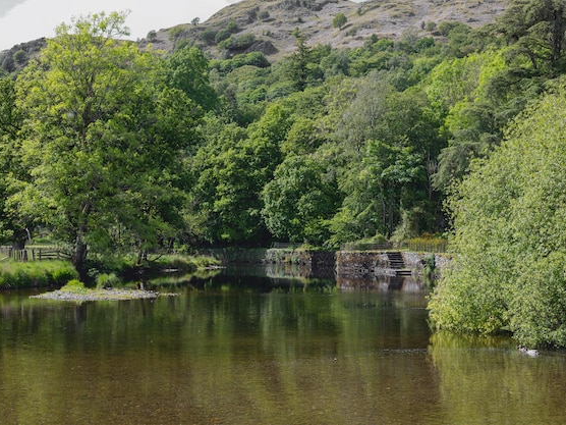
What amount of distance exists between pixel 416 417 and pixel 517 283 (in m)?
8.92

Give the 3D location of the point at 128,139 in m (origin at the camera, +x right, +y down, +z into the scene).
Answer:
(-10.24, -4.87, 47.37)

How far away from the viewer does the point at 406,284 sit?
171ft

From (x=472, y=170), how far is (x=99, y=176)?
79.6 feet

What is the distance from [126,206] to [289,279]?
1675 cm

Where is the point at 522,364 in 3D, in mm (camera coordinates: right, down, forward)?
(7111, 4499, 20924)

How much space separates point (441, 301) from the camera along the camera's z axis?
92.1 feet

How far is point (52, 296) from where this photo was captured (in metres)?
38.2

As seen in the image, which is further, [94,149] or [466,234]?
[94,149]

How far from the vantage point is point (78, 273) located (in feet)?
157

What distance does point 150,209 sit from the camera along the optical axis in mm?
52457

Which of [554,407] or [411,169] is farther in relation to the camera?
[411,169]

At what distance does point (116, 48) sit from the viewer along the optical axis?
47577 millimetres

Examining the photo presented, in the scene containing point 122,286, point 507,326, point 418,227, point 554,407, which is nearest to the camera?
point 554,407

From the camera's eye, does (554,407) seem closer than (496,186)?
Yes

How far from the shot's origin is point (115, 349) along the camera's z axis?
23412mm

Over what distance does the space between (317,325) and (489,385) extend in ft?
40.1

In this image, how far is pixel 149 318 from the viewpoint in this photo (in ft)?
101

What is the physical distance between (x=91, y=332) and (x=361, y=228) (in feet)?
161

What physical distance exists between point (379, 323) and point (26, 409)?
1769 centimetres

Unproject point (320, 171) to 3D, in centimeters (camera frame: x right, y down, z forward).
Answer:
(416, -455, 7937)

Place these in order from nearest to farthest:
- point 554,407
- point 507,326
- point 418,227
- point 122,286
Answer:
1. point 554,407
2. point 507,326
3. point 122,286
4. point 418,227

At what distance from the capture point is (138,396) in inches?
672
